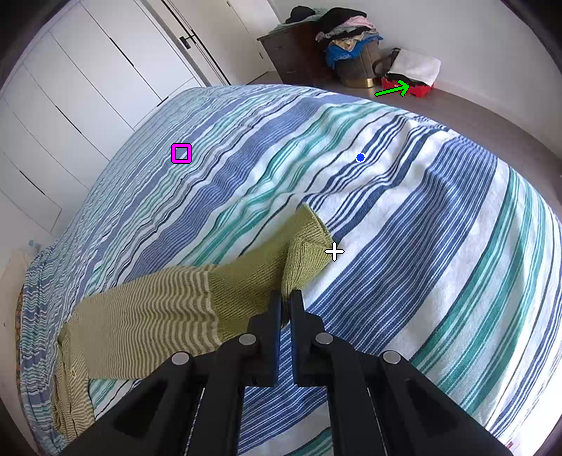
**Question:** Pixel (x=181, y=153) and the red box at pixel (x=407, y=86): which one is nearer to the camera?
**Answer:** pixel (x=181, y=153)

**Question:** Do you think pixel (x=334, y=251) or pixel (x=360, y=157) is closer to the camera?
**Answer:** pixel (x=334, y=251)

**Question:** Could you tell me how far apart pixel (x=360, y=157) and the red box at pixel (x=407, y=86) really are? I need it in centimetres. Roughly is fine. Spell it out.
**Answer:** one hundred twenty-seven centimetres

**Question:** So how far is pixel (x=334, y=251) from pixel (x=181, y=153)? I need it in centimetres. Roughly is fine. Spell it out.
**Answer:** thirty-three centimetres

